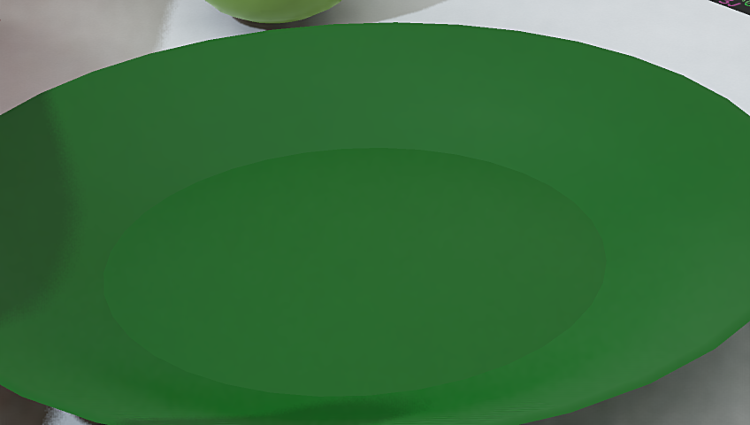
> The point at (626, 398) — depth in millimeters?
Roughly 394 mm.
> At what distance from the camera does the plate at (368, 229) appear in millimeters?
Roughly 463 mm.
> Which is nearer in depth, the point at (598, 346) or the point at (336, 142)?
The point at (598, 346).
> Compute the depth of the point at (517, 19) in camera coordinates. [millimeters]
Roughly 605 mm.
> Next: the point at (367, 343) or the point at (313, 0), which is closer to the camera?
The point at (367, 343).
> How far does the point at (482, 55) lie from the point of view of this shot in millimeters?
Roughly 526 mm.
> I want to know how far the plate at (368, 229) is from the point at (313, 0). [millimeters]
Roughly 149 mm.
